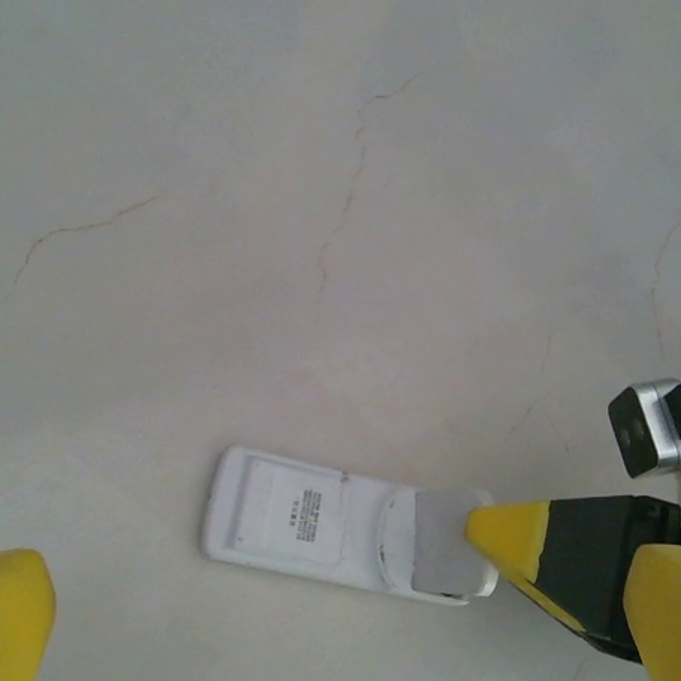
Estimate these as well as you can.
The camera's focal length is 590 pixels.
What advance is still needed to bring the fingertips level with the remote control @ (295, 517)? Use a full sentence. Depth-wise, along the approach, the remote control @ (295, 517) lies in front of the fingers by 15.6 centimeters.
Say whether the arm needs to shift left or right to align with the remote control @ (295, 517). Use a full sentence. The remote control @ (295, 517) lies to the gripper's left.
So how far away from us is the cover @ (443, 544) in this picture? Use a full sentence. The cover @ (443, 544) sits 29.3 centimeters from the camera.
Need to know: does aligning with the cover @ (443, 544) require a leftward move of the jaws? No
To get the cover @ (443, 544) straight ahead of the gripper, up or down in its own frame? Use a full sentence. To aim directly at the cover @ (443, 544), the end effector must shift, in its own frame, down.
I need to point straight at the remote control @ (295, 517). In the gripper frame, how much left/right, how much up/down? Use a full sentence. To line the gripper up with the remote control @ (295, 517) in its own frame, it should move 1.9 centimeters left and 12.2 centimeters down.
